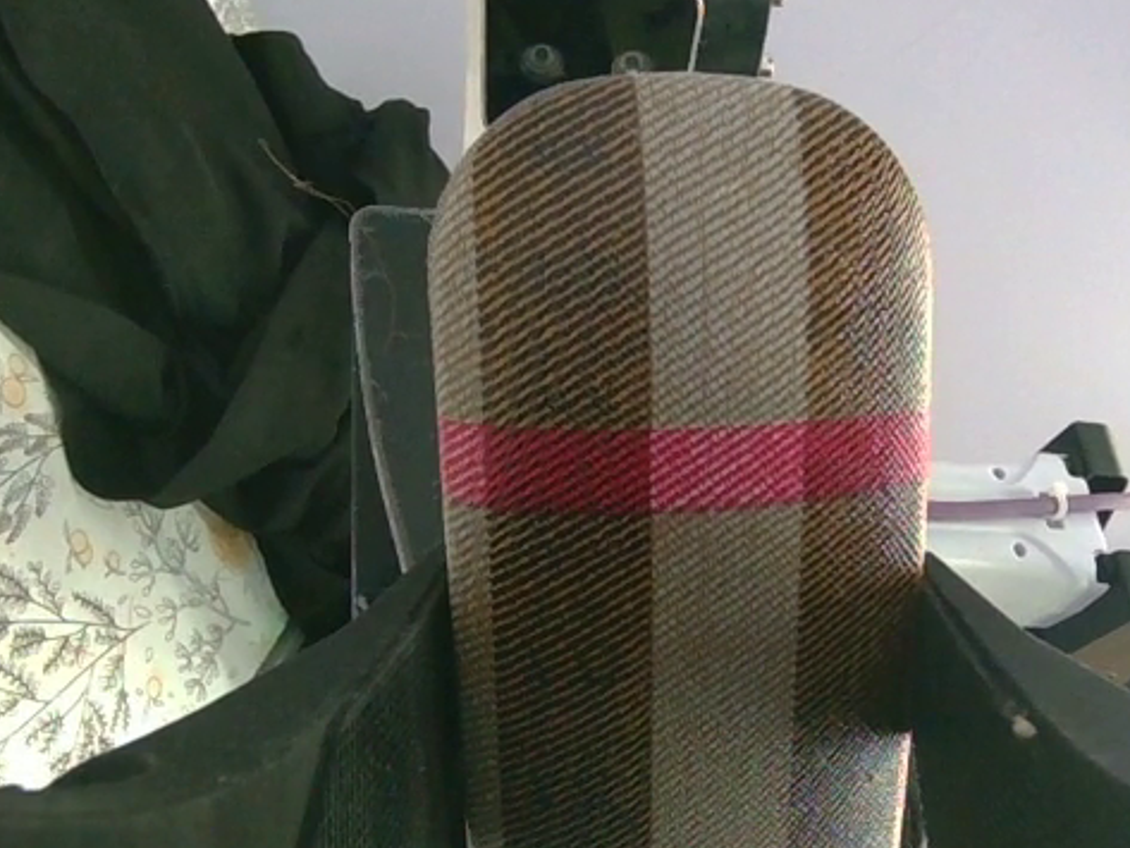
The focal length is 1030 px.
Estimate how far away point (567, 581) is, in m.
0.115
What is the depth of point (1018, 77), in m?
0.686
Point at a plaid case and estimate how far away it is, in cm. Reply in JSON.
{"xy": [682, 280], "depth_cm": 11.0}
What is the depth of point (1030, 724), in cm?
8.6
